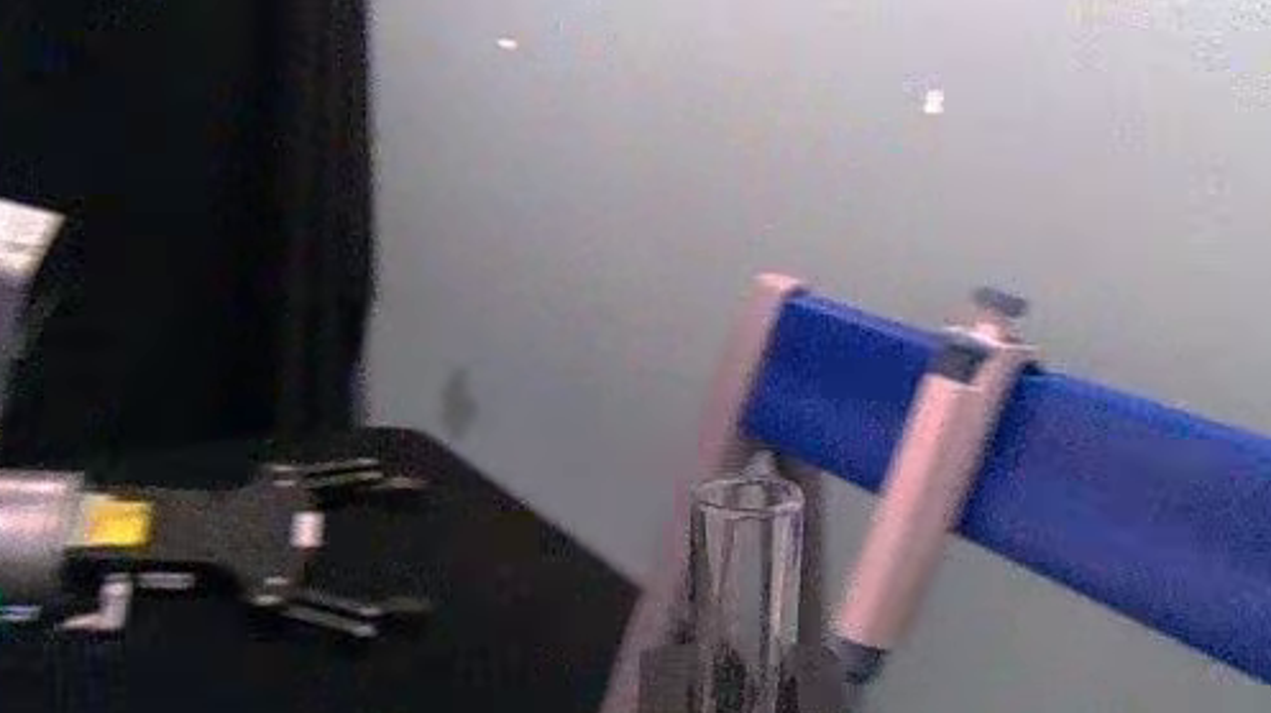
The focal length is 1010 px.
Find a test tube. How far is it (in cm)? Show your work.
Pixel: (745, 517)
Endpoints: (694, 676), (781, 678)
Span in the image = sqrt((781 - 694)^2 + (678 - 676)^2) = 87 px
Physical span: about 1.3 cm
Distance = focal length * physical span / span in the image = 1010 * 1.3 / 87 = 15.1 cm
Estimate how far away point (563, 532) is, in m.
0.81
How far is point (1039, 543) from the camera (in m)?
0.35
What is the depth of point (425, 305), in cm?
97.2
